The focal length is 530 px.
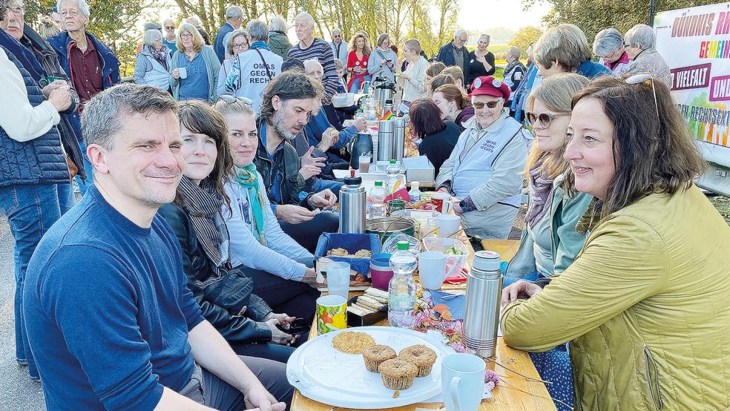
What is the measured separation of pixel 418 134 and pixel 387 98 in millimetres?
3085

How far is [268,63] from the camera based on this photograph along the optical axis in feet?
19.9

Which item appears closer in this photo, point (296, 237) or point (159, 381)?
point (159, 381)

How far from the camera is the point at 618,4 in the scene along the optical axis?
41.1 feet

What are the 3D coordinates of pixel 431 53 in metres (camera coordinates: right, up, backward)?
(2.86, 6.55, -22.72)

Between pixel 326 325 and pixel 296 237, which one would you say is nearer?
pixel 326 325

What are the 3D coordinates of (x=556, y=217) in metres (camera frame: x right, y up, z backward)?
(0.84, -0.05, -2.30)

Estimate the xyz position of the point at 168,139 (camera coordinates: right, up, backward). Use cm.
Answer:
(-59, 20, -159)

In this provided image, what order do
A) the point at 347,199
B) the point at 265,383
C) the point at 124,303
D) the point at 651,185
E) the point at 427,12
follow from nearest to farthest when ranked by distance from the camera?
1. the point at 124,303
2. the point at 651,185
3. the point at 265,383
4. the point at 347,199
5. the point at 427,12

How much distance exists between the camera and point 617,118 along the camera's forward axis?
1664 millimetres

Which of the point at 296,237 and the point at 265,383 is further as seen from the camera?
the point at 296,237

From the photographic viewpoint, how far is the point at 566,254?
216 centimetres

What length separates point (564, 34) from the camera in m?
4.16

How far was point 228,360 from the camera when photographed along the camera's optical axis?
191cm

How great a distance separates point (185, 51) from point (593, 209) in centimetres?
667

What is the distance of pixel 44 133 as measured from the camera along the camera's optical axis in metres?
2.99

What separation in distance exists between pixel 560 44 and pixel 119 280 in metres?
3.85

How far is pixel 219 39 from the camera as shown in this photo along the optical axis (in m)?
9.09

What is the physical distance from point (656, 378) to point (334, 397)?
3.08 ft

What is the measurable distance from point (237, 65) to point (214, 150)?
3966 mm

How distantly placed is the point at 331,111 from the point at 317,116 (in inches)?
47.0

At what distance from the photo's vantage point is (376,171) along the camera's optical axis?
438cm

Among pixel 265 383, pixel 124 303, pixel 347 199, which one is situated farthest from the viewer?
pixel 347 199
